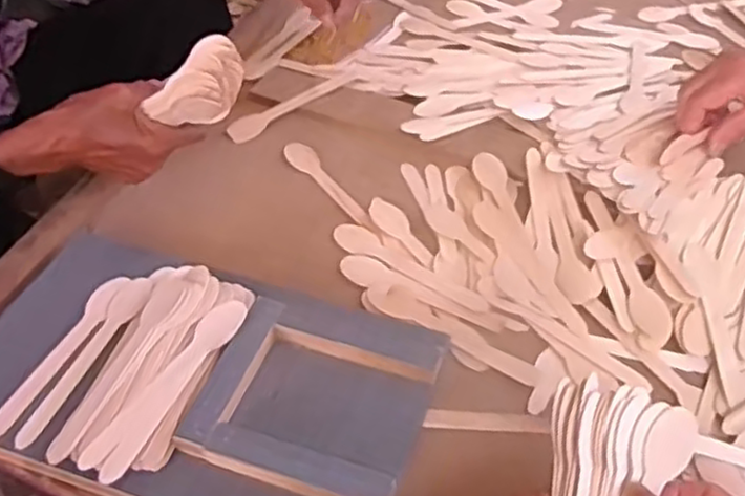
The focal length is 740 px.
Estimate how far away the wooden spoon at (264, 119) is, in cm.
76.8
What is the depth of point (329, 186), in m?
0.698
